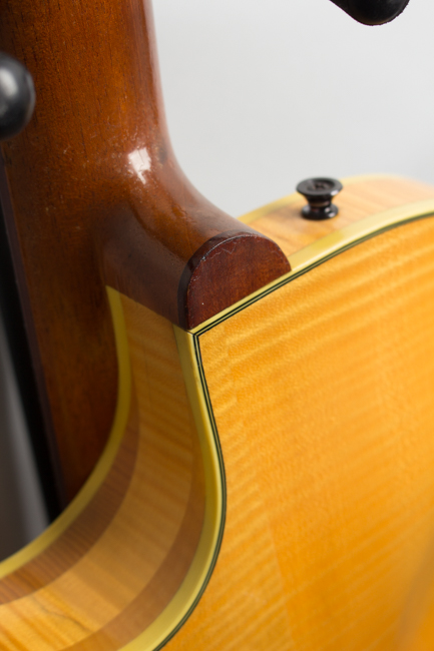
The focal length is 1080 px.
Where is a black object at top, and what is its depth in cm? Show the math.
Location: (320, 197)
Edges: (318, 220), (321, 177)
Apparent size = sqrt((321 - 318)**2 + (220 - 177)**2) = 43 px
Physical size ~ 1.4 cm
Depth = focal length * physical size / apparent size = 1080 * 1.4 / 43 = 35.2 cm
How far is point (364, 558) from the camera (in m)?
0.36
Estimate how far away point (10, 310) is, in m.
0.32
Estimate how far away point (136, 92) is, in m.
0.30
